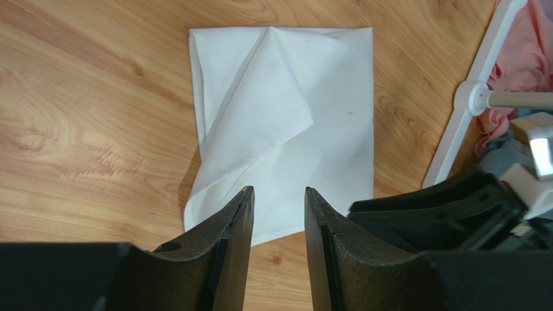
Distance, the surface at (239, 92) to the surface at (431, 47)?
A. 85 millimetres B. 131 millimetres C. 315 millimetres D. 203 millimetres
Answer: C.
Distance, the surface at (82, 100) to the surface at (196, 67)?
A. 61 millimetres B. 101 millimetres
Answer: B.
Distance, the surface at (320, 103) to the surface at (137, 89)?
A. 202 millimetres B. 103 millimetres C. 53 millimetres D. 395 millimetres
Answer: A.
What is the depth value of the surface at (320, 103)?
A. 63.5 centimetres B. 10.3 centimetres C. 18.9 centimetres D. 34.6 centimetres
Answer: D.
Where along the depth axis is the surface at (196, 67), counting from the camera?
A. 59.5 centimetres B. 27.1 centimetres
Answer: B.
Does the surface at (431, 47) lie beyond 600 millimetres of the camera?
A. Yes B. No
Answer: B.
